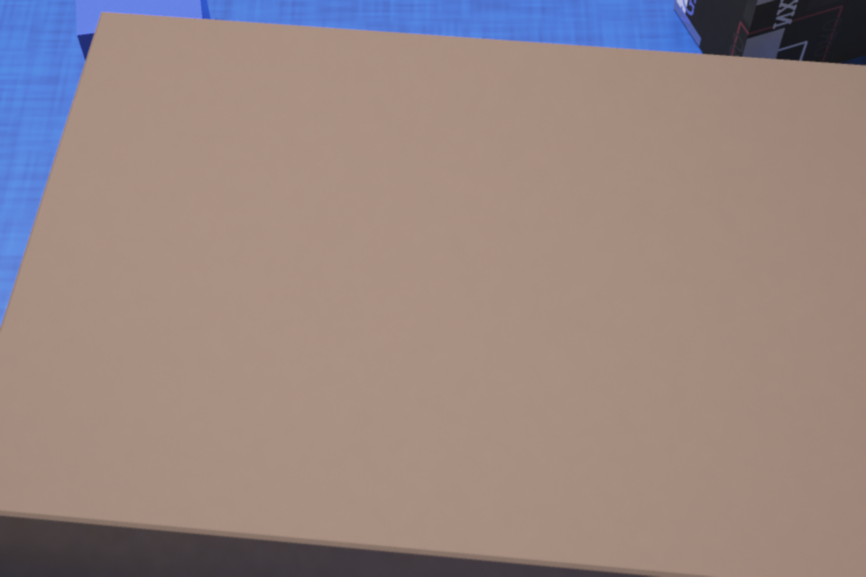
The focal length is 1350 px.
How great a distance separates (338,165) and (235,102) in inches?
1.33

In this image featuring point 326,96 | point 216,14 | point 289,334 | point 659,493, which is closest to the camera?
point 659,493

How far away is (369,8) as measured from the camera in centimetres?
42.8

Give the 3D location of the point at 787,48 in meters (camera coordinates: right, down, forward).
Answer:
(0.104, -0.071, 0.397)

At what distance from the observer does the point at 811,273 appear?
0.314 meters

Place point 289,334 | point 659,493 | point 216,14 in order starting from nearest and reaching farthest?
1. point 659,493
2. point 289,334
3. point 216,14

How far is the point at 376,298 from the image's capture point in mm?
310

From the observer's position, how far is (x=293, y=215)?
32.3 centimetres

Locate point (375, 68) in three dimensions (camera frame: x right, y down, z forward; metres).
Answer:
(-0.015, -0.057, 0.349)

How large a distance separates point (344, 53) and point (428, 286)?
0.249ft

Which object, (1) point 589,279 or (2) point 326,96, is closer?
(1) point 589,279

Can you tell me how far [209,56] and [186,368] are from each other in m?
0.093

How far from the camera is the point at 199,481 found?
0.937ft

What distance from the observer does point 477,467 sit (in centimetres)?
28.7

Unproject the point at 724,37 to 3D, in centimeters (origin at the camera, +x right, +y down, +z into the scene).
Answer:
(8.6, -7.4, 39.8)

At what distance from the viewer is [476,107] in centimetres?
34.1

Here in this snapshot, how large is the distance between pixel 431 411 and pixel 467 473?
17 mm

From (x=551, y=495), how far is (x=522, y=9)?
0.195 metres

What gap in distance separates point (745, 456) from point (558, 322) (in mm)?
51

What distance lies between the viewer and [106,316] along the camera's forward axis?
30.8cm

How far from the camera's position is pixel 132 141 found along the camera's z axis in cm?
33.6

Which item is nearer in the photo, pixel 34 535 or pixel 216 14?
pixel 34 535
